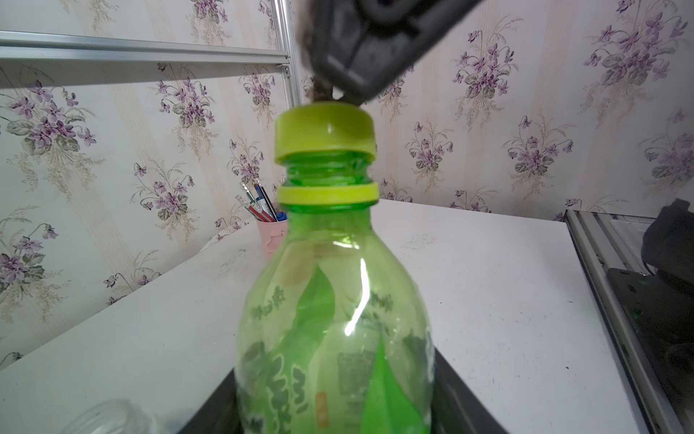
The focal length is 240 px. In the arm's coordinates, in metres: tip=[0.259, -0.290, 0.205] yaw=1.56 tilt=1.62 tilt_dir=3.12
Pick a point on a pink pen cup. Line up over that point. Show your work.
Pink pen cup: pixel (273, 231)
Going straight down, the gripper lands at: (343, 351)
Error right in the picture: about -0.120 m
Error up in the picture: about 0.285 m
Picture right, in the arm's axes = (cos(yaw), sin(yaw)) = (cos(1.56), sin(1.56)) = (0.011, 1.000)
Picture up, in the arm's axes = (-sin(yaw), cos(yaw)) = (-1.000, 0.011)
Move = error right * picture right + error up * picture up = -0.120 * (0.011, 1.000) + 0.285 * (-1.000, 0.011) = (-0.286, -0.117) m
Target = tip + move = (0.259, -0.290) + (-0.286, -0.117) = (-0.027, -0.407) m
Length of the move = sqrt((-0.286)^2 + (-0.117)^2) = 0.309 m
Lined up before the move (within 0.02 m)? 0.309 >= 0.02, so no
